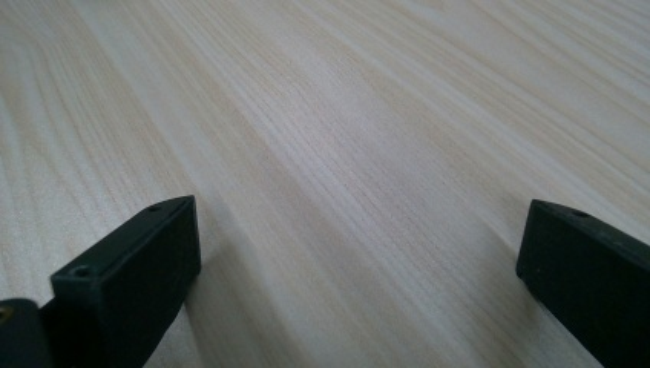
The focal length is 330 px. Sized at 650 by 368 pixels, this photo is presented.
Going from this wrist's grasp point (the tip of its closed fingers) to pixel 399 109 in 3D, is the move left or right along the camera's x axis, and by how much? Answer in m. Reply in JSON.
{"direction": "right", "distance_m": 0.019}

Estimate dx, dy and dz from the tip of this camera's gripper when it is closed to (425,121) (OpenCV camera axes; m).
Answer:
(0.028, -0.029, 0.008)

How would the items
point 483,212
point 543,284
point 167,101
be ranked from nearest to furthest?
1. point 543,284
2. point 483,212
3. point 167,101

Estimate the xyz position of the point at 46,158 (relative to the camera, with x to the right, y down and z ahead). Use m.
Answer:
(-0.097, -0.009, 0.115)

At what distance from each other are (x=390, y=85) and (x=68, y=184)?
0.119 metres

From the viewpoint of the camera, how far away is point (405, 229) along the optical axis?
10.2cm

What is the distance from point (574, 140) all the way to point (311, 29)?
0.110 metres

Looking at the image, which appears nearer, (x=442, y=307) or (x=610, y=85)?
(x=442, y=307)

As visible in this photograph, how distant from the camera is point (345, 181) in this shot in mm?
110

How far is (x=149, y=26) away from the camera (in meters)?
0.146

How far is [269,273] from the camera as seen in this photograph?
9.6 centimetres

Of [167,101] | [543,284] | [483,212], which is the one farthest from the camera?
[167,101]

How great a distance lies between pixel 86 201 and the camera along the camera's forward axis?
0.107 m

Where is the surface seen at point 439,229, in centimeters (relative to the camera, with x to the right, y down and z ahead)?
(3.5, 1.4, 10.2)

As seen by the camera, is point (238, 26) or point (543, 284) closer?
point (543, 284)

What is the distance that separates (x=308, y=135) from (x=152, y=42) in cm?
8.4

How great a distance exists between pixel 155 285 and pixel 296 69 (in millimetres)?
96

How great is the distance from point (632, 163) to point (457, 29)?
0.082 m

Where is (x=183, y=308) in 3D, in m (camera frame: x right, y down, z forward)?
(-0.039, 0.035, 0.092)

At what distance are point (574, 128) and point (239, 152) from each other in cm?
11.9

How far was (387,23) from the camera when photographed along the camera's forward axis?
0.145 m

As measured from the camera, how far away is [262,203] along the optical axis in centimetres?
10.6

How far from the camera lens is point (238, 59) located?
0.136m

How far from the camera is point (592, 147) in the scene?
0.115 metres

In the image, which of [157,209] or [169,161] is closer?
[157,209]

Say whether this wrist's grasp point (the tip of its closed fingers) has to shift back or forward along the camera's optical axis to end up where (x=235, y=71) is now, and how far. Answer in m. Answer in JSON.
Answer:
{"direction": "forward", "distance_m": 0.020}

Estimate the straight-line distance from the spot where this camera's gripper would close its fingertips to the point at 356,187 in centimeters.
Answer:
0.7
